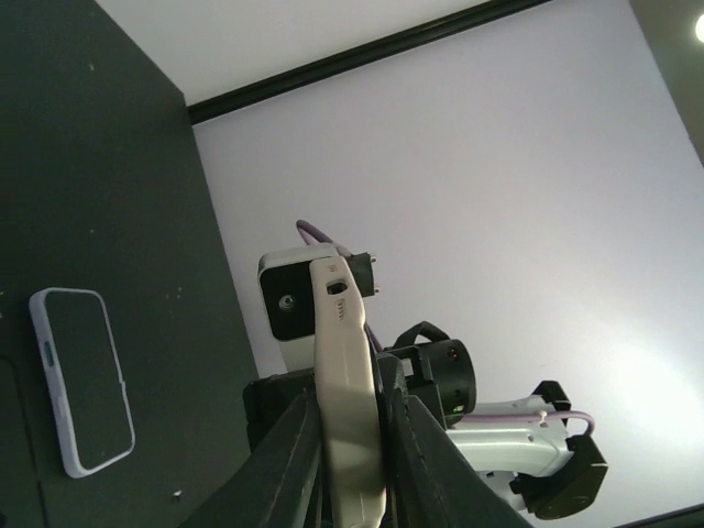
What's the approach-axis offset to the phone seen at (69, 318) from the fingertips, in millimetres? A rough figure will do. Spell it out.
Two hundred thirty millimetres
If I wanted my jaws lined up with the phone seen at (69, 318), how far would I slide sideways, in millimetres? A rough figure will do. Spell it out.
Left two hundred forty-one millimetres
